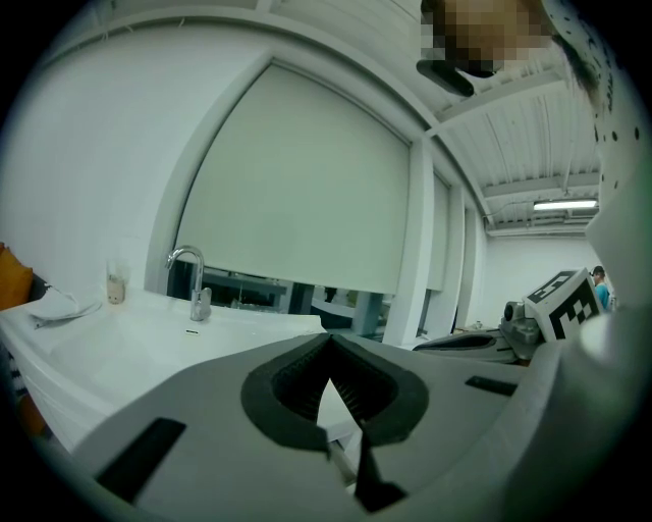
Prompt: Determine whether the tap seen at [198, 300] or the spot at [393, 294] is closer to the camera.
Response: tap seen at [198, 300]

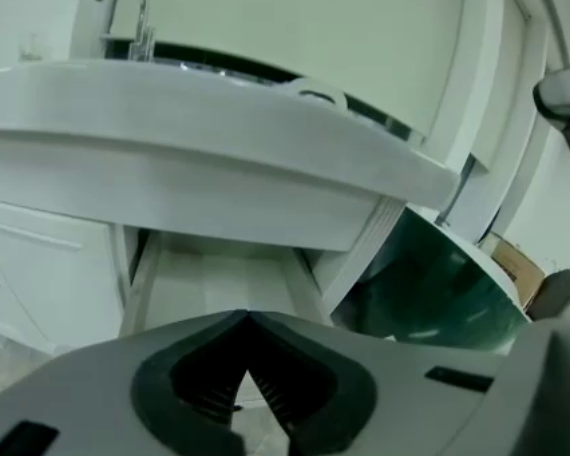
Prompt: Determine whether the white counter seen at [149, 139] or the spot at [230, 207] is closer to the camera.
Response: white counter seen at [149, 139]

